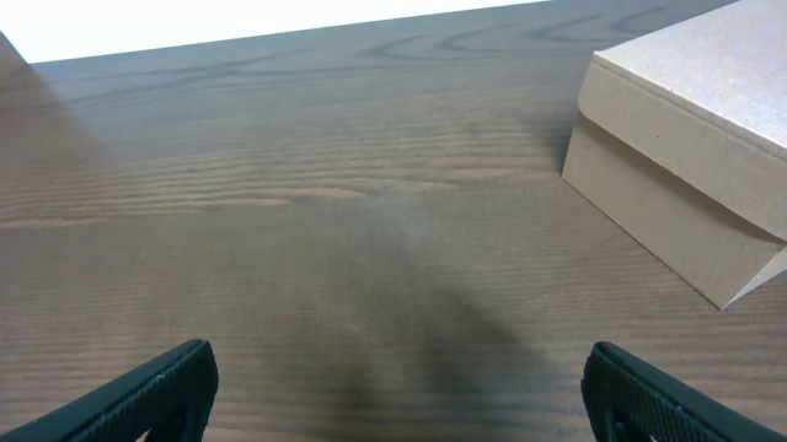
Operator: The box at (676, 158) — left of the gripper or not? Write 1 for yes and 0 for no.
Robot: 0
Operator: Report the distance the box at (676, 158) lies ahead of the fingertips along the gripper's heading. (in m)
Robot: 0.132 m
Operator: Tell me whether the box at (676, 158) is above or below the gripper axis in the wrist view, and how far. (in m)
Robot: up by 0.010 m
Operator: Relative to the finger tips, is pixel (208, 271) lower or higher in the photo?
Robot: higher
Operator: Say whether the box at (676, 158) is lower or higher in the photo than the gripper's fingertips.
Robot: higher
